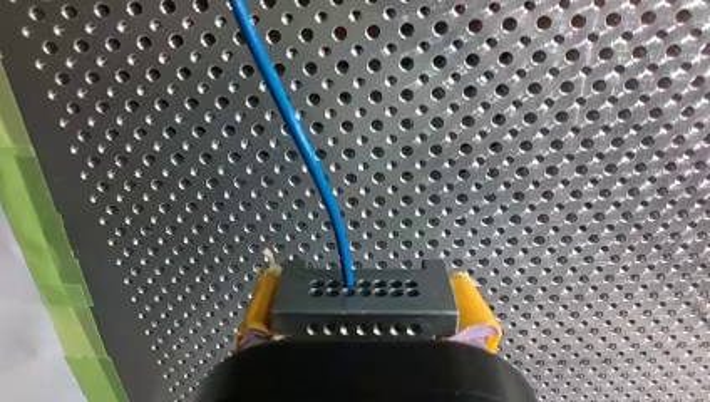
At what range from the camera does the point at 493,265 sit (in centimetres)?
40.2

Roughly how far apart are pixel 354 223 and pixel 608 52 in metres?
0.20

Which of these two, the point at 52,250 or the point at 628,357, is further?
the point at 628,357

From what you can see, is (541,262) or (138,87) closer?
(138,87)

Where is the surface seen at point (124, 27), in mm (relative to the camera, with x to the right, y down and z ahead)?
(-141, -113, 306)

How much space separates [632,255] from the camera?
0.39 meters

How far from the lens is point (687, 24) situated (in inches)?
11.67

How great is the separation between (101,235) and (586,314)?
401mm

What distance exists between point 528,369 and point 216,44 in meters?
0.38

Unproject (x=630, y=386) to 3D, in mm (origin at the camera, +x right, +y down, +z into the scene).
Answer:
(259, 162, 479)

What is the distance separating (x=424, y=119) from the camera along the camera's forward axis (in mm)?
334

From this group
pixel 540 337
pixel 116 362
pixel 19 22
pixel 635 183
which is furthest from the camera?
pixel 116 362

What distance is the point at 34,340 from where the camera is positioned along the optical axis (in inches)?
18.35

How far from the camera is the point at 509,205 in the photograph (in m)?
0.37

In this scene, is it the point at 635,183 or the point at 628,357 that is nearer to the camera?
the point at 635,183

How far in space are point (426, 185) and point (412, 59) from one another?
91mm

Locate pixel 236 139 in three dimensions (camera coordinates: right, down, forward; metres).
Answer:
(-0.082, -0.052, 0.346)

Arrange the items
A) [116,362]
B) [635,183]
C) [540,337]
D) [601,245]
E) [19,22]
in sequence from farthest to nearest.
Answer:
1. [116,362]
2. [540,337]
3. [601,245]
4. [635,183]
5. [19,22]

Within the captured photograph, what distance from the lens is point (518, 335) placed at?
1.462ft

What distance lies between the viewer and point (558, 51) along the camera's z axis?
12.11 inches

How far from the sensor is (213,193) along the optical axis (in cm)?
37.1

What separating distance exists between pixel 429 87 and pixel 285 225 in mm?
149

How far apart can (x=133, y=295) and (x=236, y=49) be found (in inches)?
9.40
